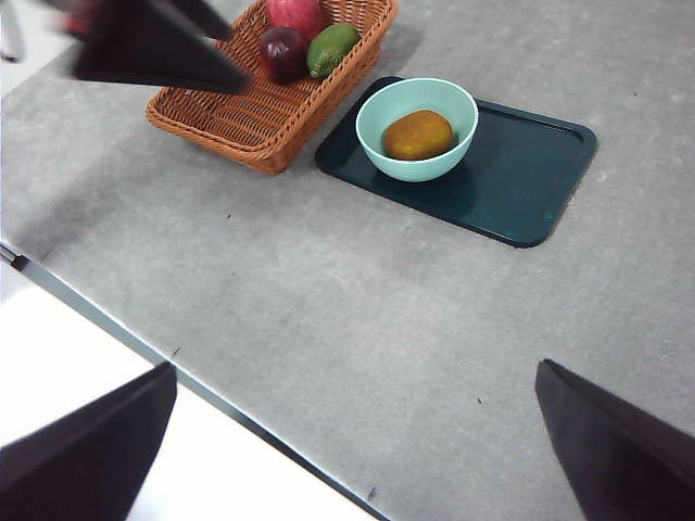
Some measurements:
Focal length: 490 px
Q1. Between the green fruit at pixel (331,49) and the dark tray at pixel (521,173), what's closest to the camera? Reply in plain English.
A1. In this photo, of the green fruit at pixel (331,49) and the dark tray at pixel (521,173), the one closer to the camera is the dark tray.

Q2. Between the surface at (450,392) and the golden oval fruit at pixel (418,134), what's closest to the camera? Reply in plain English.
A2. In this photo, of the surface at (450,392) and the golden oval fruit at pixel (418,134), the one closer to the camera is the surface at (450,392).

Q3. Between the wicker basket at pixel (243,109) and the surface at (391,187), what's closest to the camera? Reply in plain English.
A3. In this photo, of the wicker basket at pixel (243,109) and the surface at (391,187), the one closer to the camera is the surface at (391,187).

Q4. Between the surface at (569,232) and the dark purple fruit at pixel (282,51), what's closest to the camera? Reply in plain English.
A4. In this photo, of the surface at (569,232) and the dark purple fruit at pixel (282,51), the one closer to the camera is the surface at (569,232).

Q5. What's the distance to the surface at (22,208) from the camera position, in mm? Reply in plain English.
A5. The distance from the camera to the surface at (22,208) is 590 mm.

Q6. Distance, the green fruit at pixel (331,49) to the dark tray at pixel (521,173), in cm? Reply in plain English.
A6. The vector from the green fruit at pixel (331,49) to the dark tray at pixel (521,173) has a length of 26.5 cm.

